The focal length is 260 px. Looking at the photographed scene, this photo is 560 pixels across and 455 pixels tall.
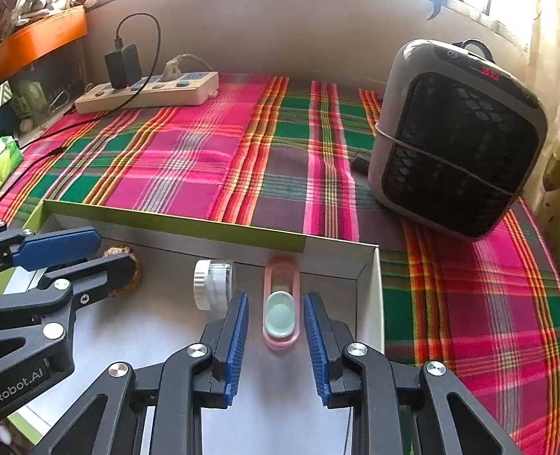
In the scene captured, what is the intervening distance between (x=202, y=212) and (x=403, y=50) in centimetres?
18.0

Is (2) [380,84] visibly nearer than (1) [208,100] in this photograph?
No

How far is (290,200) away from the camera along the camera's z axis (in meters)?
0.199

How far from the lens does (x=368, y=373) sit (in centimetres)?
6.6

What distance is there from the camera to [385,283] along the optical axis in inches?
6.15

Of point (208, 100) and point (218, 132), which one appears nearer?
point (218, 132)

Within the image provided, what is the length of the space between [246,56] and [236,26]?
0.060 meters

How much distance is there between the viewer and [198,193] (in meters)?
0.200

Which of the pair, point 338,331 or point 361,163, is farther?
point 361,163

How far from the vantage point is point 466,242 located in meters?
0.182

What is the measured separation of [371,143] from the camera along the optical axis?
10.45 inches

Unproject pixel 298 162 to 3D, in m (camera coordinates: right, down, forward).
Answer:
(0.017, -0.058, 0.230)

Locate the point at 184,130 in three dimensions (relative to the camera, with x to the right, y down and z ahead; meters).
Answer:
(-0.103, -0.106, 0.258)

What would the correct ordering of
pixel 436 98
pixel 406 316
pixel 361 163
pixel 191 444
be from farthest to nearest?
pixel 361 163, pixel 406 316, pixel 436 98, pixel 191 444

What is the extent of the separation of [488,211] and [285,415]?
7.02 inches

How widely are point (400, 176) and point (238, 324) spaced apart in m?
0.140

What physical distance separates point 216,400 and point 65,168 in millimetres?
307

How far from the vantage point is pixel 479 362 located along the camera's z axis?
118 millimetres

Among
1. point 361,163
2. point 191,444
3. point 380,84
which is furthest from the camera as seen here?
point 380,84

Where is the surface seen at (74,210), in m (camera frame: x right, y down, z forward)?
(-0.146, -0.013, 0.146)

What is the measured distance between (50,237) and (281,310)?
129 mm

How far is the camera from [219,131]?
0.263 meters

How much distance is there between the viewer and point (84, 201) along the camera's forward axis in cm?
19.0
